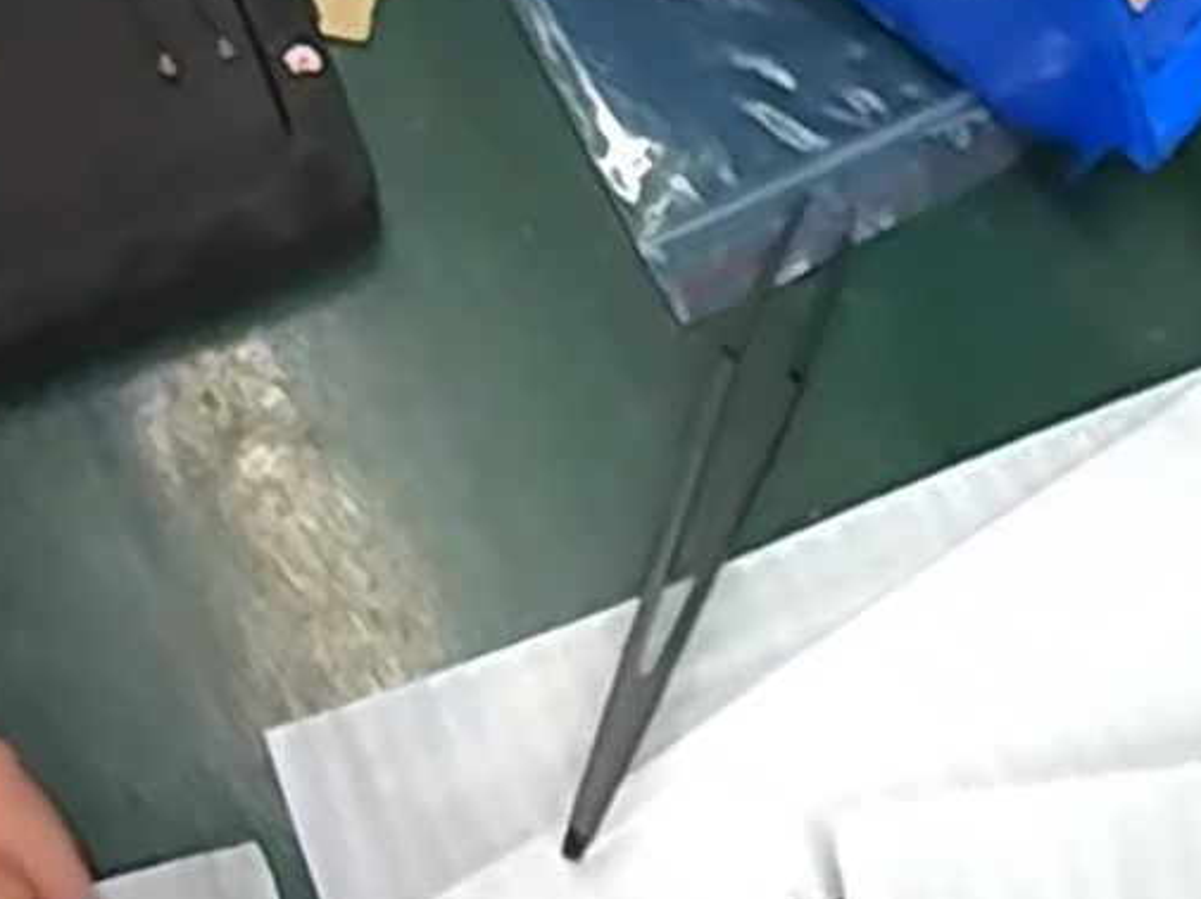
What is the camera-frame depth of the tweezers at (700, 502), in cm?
29.2
